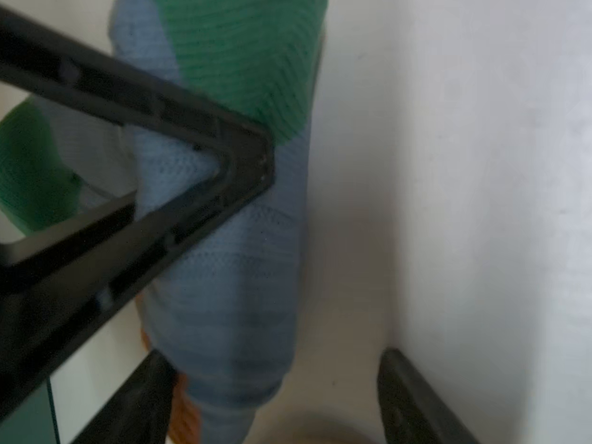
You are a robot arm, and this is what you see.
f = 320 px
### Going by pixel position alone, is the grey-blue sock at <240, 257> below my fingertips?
No.

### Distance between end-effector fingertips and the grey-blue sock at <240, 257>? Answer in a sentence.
The grey-blue sock at <240, 257> is located 1.5 in from the end effector's fingertips.

